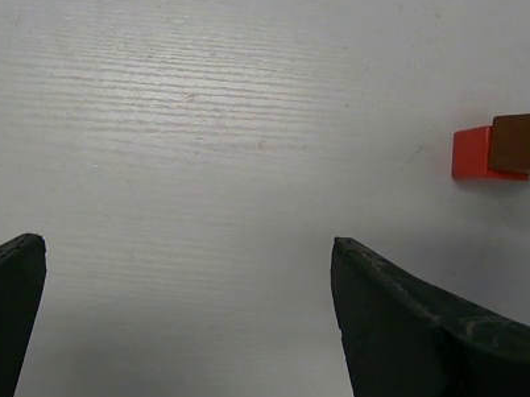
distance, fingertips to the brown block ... 221 mm
